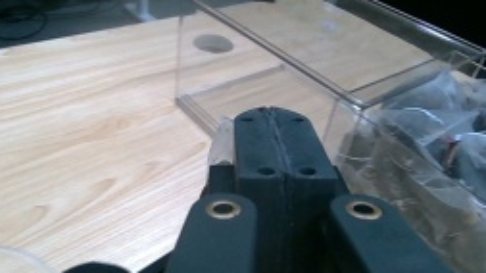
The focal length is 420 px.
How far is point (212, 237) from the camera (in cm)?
6.5
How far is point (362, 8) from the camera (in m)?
0.377
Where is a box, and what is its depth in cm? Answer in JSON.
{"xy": [275, 56], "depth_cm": 26.9}
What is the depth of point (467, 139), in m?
0.235
